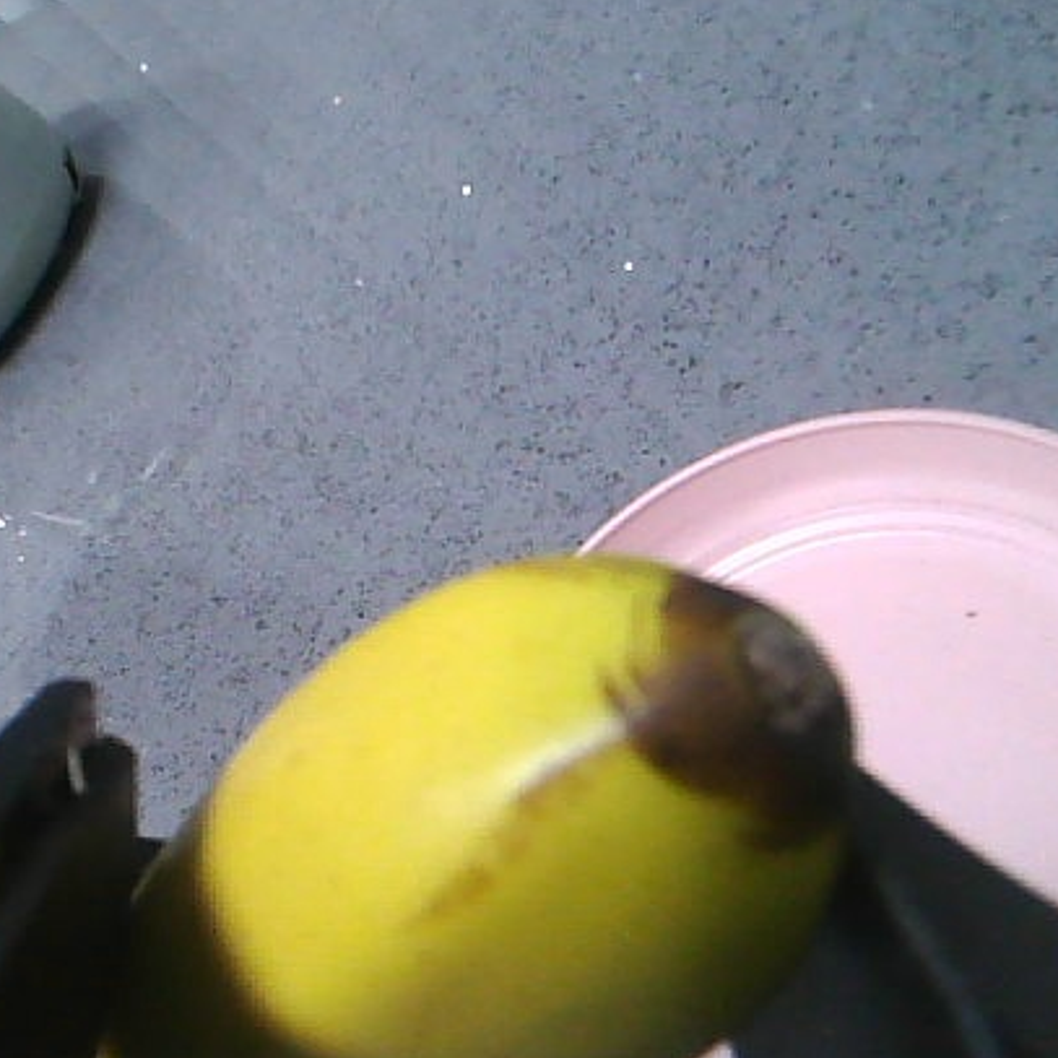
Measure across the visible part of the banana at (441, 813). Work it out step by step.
Physical size ≈ 4.2 cm
Edges: (196, 813), (840, 813)
Size in pixels = 840 − 196 = 644 px
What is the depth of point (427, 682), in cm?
8.0
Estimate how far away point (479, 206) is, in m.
0.534
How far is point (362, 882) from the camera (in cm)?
7.4
